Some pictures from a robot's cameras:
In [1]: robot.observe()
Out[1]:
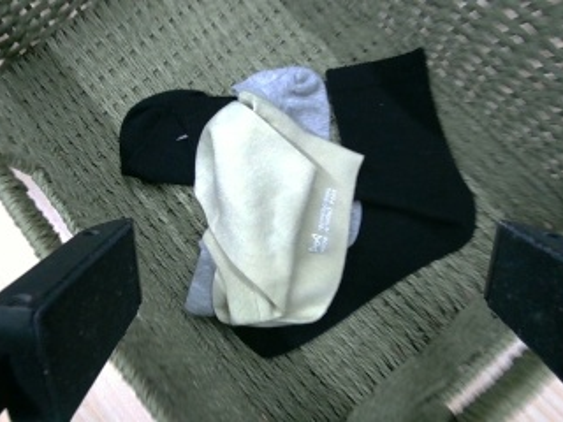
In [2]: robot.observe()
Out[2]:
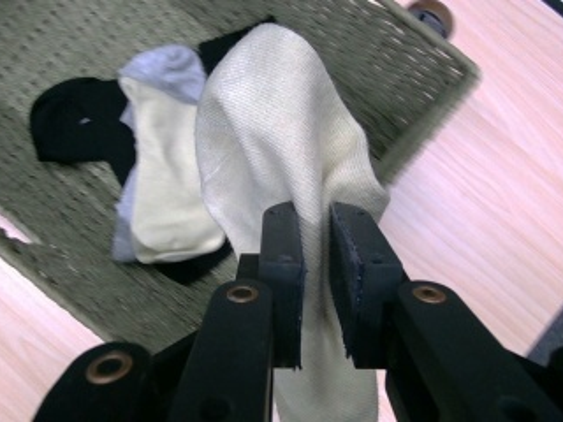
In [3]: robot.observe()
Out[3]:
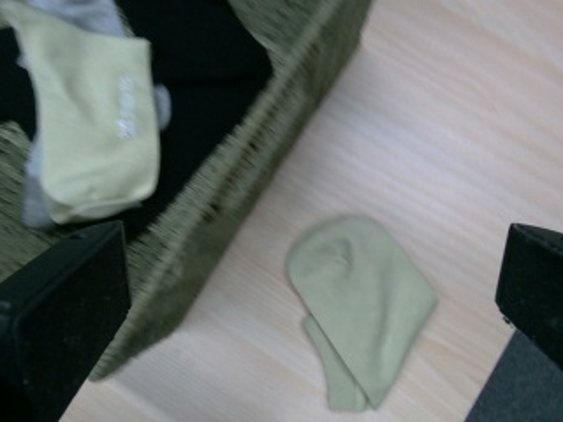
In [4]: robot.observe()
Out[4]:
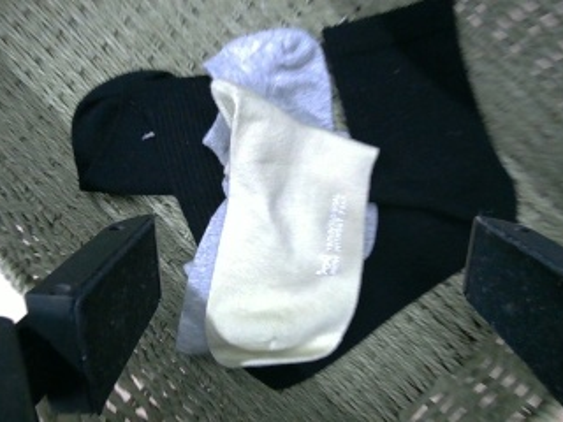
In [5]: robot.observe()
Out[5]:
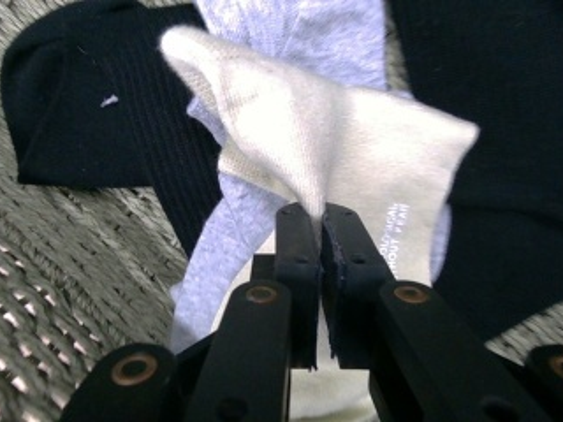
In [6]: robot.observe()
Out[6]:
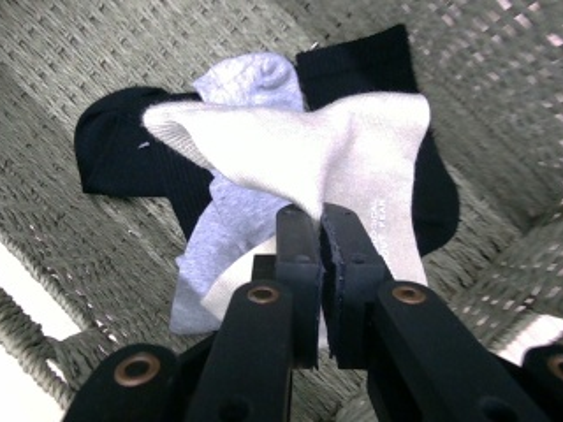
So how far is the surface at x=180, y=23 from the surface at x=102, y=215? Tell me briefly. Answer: Approximately 14cm.
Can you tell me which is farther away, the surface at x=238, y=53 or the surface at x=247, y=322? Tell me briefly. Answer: the surface at x=238, y=53
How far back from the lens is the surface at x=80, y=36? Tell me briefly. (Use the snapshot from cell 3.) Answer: I'd say 25cm.
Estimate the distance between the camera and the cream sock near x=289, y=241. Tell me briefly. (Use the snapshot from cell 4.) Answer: The camera is 19cm from the cream sock near x=289, y=241.
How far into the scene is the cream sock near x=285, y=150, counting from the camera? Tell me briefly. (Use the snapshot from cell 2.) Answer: The cream sock near x=285, y=150 sits about 10cm away.
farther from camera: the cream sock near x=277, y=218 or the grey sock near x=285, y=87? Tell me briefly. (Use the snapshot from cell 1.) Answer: The grey sock sits farther back.
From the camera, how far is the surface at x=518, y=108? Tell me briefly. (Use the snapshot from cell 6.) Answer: Its depth is about 22cm.
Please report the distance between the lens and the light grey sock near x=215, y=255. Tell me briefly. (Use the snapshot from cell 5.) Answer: Somewhere near 13cm.
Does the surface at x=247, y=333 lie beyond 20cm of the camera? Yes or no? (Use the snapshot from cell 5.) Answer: no
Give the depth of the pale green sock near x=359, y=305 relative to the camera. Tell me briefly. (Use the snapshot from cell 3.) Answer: 27cm or so.
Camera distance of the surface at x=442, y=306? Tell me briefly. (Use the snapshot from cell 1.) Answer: I'd estimate 25cm.
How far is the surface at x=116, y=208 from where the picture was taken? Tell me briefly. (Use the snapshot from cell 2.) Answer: Roughly 33cm.
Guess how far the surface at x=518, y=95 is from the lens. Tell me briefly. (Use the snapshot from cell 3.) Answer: 28cm from the camera.
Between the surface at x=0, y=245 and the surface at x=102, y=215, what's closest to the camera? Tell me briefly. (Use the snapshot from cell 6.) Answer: The surface at x=0, y=245 sits closer.
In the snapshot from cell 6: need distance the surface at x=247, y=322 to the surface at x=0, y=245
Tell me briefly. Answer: Approximately 19cm.
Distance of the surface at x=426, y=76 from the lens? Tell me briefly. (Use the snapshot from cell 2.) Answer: Somewhere near 25cm.
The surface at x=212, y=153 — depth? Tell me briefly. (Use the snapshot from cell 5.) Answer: Depth: 15cm.
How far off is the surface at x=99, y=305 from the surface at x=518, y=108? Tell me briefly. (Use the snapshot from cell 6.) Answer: Estimated: 27cm.
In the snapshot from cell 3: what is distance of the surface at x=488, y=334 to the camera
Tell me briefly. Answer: 26cm from the camera.
